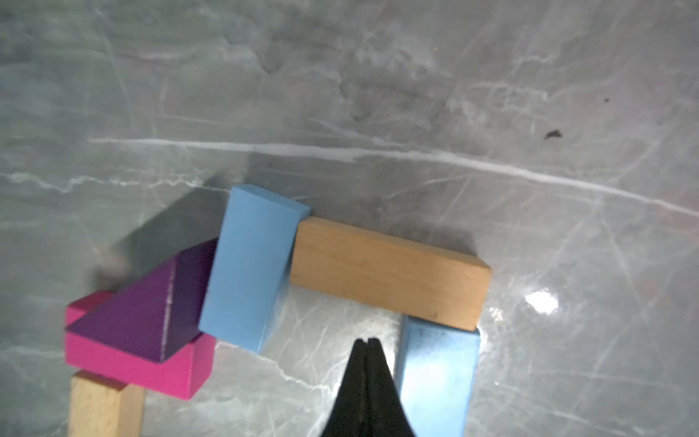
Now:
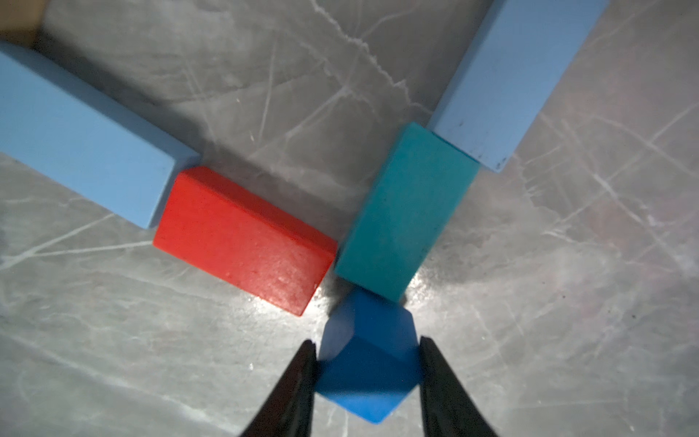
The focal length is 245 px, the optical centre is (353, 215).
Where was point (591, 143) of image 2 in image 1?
[534, 392]
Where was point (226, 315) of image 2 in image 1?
out of view
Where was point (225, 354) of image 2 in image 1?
out of view
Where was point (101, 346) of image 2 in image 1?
out of view
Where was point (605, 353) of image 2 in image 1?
out of view
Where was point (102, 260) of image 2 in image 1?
out of view
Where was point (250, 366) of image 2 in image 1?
out of view
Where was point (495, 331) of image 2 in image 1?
out of view
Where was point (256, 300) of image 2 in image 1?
out of view
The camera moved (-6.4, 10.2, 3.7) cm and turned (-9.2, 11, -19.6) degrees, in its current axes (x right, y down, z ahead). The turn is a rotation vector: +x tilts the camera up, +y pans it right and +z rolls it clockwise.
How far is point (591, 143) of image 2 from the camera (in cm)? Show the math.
Same point in image 1: (534, 392)
Lens distortion: small, but non-square pixels can throw off triangulation
Depth by eye ≈ 9.8 cm
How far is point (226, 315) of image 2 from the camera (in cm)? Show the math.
Same point in image 1: out of view, so can't triangulate
Depth by eye ≈ 11.5 cm
